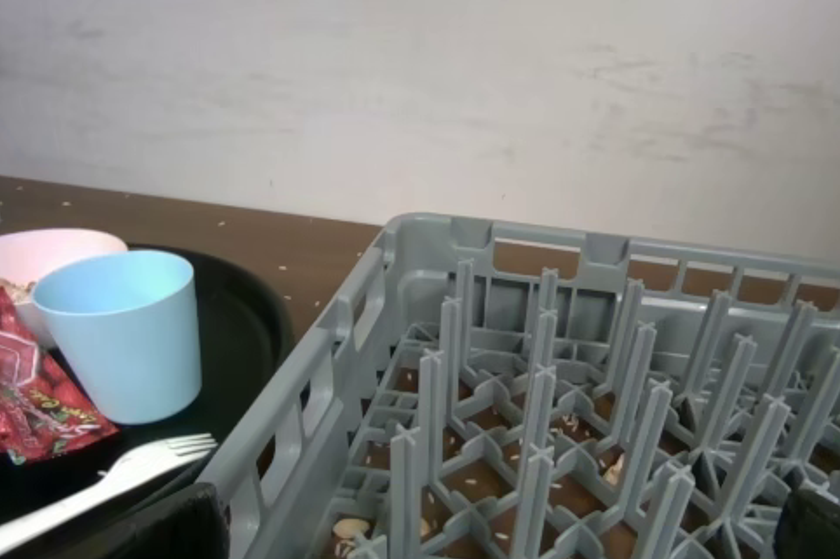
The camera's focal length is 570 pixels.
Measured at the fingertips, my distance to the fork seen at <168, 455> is 28.0 cm.
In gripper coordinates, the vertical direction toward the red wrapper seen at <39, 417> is down.
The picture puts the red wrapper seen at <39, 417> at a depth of 30.8 cm.
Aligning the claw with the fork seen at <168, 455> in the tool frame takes 17.9 cm to the left and 12.9 cm down.
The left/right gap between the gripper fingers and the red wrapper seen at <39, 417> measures 25.1 cm to the left.
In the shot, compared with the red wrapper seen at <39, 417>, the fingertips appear lower.
